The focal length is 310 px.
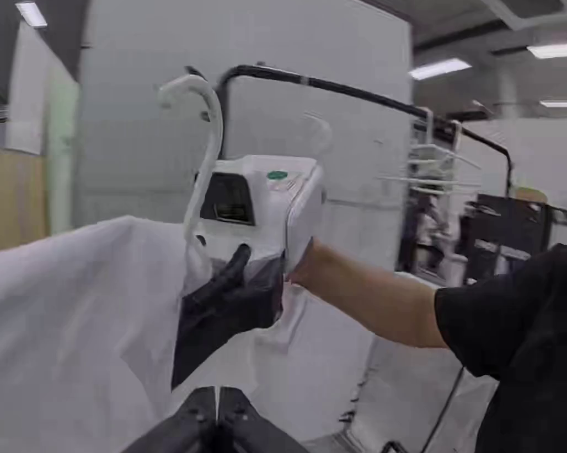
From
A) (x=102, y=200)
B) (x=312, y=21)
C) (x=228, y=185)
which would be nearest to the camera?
(x=228, y=185)

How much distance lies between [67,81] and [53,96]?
403 millimetres

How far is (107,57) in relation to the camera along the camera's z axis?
73.2 cm

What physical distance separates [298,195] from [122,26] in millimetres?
897

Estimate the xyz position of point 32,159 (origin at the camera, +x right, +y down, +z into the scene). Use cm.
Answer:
(-138.9, -43.3, 136.7)

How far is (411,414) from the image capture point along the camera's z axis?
1.218 meters

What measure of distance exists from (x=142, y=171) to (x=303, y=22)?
749 millimetres

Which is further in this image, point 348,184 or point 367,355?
point 367,355

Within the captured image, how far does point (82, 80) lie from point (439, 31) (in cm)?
562.5

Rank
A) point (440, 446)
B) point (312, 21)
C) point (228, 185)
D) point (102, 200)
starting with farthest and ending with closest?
point (440, 446) > point (312, 21) > point (102, 200) > point (228, 185)

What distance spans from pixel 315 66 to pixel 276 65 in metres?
0.146

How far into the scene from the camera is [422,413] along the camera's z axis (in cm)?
117.5

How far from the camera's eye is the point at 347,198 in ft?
3.657

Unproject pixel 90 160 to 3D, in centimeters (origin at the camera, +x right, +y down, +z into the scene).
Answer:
(-52.9, -20.3, 75.6)

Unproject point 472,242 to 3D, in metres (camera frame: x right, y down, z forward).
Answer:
(1.912, 0.110, 2.844)

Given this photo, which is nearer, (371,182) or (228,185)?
(228,185)

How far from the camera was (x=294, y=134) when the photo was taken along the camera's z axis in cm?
100.0

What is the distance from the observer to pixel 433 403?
113.7 centimetres

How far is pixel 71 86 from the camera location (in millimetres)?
2057

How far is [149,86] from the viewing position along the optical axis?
79.8 cm

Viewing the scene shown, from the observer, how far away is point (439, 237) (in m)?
5.252

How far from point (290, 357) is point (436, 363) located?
0.636m
